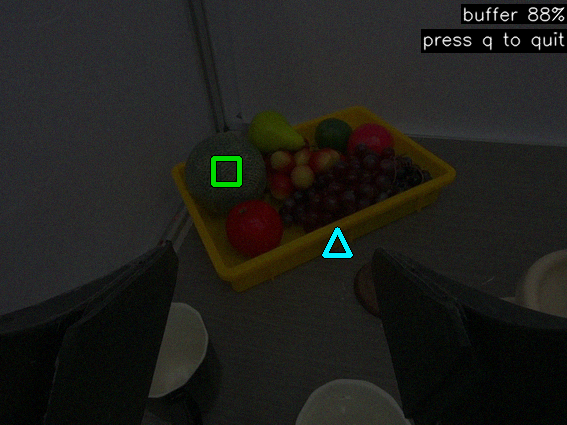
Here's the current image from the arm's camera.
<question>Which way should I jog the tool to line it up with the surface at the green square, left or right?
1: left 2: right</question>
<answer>1</answer>
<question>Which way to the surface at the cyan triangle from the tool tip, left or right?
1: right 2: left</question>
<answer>1</answer>
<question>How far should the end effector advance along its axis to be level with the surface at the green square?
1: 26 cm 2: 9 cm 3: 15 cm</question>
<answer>1</answer>
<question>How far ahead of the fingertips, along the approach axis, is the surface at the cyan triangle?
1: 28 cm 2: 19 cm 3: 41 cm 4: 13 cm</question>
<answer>2</answer>
